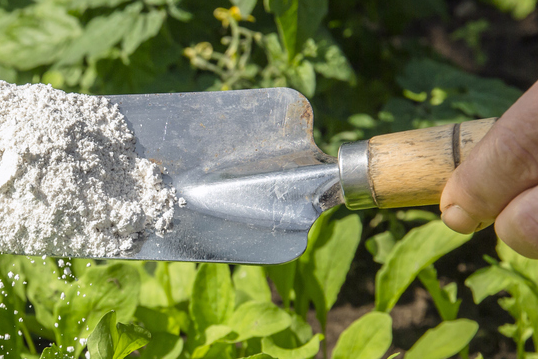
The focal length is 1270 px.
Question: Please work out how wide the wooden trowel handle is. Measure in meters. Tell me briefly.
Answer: Looks like 0.027 m.

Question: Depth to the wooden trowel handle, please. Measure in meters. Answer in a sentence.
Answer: It's roughly 0.447 m from the lens.

